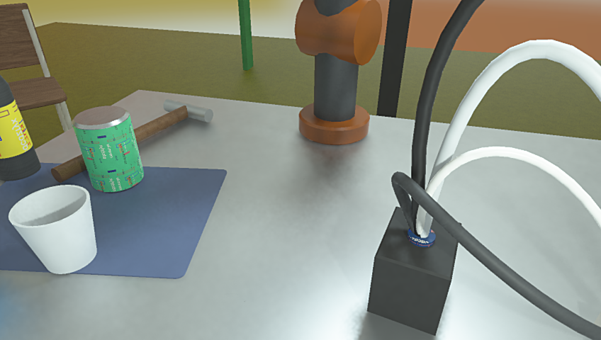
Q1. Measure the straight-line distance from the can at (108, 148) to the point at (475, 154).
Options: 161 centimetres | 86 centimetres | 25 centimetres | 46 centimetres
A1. 46 centimetres

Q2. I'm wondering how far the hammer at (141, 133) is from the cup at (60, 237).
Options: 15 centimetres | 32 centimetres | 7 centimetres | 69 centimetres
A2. 32 centimetres

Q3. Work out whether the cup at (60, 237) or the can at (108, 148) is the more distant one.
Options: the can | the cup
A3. the can

